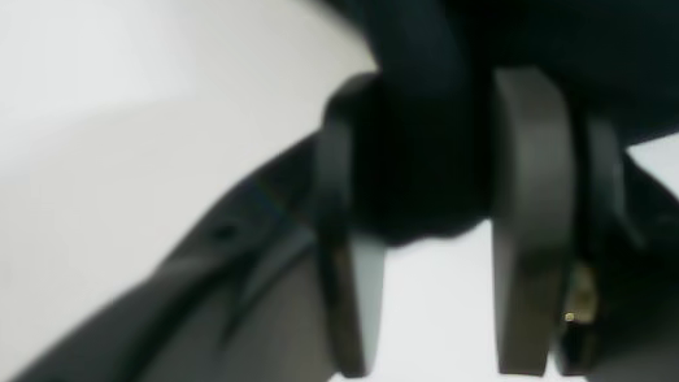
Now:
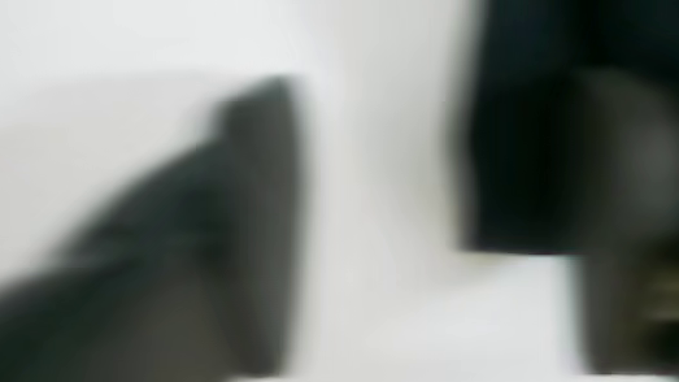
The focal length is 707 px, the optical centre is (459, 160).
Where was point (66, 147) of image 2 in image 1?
[92, 264]
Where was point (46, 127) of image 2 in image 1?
[74, 248]
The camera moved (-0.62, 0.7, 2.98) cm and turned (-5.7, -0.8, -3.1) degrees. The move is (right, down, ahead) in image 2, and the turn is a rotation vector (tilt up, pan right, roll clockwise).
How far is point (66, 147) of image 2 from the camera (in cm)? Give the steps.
Same point in image 1: (92, 264)
Lens distortion: small
With the camera's turn undone = (92, 264) rotated by (5.7, 0.8, 3.1) degrees = (104, 173)
Disparity in x = 104 - 66 = 38 px
Pixels from centre = 104 - 459 = -355 px
Depth = (focal length × move right - pixels from centre × move ahead) / disparity = (707 × (-0.62) - (-355) × 2.98) / 38 = (-438.34 - (-1057.9)) / 38 = 619.56 / 38 = 16.3 cm
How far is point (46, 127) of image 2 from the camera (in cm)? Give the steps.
Same point in image 1: (74, 248)
Lens distortion: small
With the camera's turn undone = (74, 248) rotated by (5.7, 0.8, 3.1) degrees = (87, 157)
Disparity in x = 87 - 46 = 41 px
Pixels from centre = 87 - 459 = -372 px
Depth = (focal length × move right - pixels from centre × move ahead) / disparity = (707 × (-0.62) - (-372) × 2.98) / 41 = (-438.34 - (-1108.56)) / 41 = 670.22 / 41 = 16.3 cm
